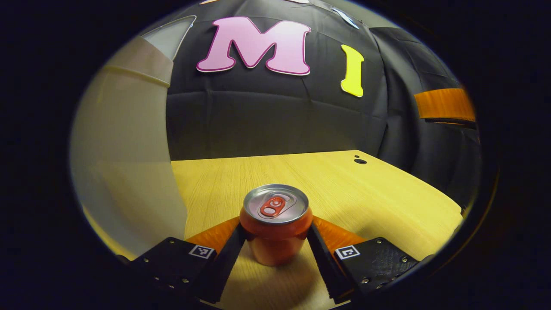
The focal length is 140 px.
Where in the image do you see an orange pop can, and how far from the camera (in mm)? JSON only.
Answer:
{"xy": [275, 207], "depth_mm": 104}

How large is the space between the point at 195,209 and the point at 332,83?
0.599 m

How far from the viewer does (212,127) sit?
0.392 m

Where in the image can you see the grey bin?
(125, 150)

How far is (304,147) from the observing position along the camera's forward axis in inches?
20.77

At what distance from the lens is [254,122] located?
1.387ft

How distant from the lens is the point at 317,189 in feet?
1.029

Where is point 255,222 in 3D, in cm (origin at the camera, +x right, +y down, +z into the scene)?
(-1.6, 5.6, 9.5)

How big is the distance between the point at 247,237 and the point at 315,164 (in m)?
0.387

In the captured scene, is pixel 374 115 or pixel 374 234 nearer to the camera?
pixel 374 234

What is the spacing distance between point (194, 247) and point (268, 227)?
5.9 centimetres

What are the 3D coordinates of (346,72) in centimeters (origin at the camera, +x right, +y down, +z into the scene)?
(28.6, -39.5, 39.8)

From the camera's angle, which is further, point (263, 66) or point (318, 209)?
point (263, 66)

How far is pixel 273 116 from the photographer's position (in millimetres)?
430

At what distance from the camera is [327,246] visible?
7.8cm

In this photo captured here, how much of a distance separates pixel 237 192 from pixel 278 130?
0.276 metres

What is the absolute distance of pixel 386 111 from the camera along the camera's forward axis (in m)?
0.550

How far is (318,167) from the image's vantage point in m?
0.429

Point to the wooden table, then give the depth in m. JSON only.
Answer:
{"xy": [365, 194], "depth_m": 0.283}

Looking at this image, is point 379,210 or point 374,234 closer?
point 374,234
